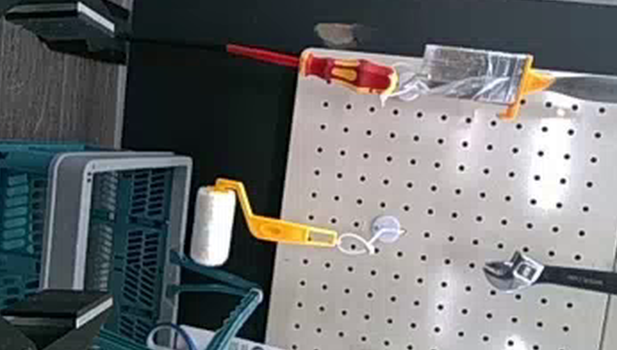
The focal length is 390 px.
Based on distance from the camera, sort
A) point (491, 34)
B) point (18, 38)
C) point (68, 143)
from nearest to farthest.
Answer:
point (18, 38) → point (68, 143) → point (491, 34)

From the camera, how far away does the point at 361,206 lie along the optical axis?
1.590 ft

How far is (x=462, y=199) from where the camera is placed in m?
0.469

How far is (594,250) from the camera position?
454mm

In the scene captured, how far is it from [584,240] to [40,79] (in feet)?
2.093

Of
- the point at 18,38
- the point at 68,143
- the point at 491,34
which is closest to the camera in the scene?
the point at 18,38

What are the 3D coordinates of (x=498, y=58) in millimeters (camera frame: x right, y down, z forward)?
(177, -110, 363)

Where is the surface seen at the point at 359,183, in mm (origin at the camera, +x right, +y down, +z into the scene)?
(62, 10, 483)

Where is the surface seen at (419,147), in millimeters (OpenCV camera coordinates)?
(134, -34, 471)

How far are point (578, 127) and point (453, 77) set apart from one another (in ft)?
0.601

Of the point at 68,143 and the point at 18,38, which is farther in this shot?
the point at 68,143

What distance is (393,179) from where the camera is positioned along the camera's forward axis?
18.81 inches

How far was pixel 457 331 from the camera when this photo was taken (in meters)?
0.479

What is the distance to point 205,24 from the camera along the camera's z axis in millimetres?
530

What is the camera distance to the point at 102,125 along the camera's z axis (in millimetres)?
515

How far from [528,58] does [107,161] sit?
0.382 meters

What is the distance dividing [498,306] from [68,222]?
0.464m

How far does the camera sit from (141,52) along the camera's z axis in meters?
0.536

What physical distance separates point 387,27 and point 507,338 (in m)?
0.412

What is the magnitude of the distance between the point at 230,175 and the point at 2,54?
283 mm

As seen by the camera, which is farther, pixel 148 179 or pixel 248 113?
pixel 248 113

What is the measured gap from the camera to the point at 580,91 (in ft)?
1.188
